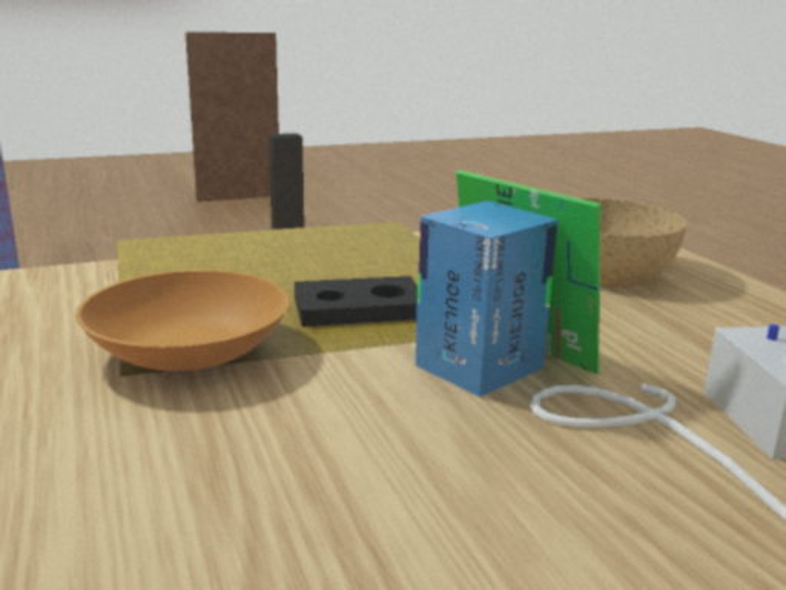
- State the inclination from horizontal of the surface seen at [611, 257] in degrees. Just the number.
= 77
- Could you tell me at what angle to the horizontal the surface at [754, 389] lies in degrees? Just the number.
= 90
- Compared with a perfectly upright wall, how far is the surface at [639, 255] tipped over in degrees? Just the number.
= 11
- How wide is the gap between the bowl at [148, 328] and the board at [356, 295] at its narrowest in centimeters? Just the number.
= 2.5
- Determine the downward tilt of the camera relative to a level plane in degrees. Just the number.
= 21
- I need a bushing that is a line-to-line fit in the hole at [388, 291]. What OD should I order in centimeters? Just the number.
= 2.9
